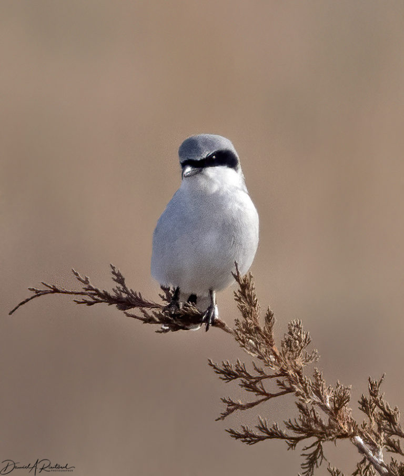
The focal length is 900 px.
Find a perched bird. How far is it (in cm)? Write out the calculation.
Pixel: (206, 225)
Edge pixels: (206, 329), (217, 135)
Size in pixels = sqrt((217 - 206)**2 + (329 - 135)**2) = 194 px
Physical size ~ 11.7 cm
Depth = focal length * physical size / size in pixels = 900 * 11.7 / 194 = 54.3 cm
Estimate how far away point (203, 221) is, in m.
0.533
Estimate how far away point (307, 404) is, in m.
0.427
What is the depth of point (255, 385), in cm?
44.7
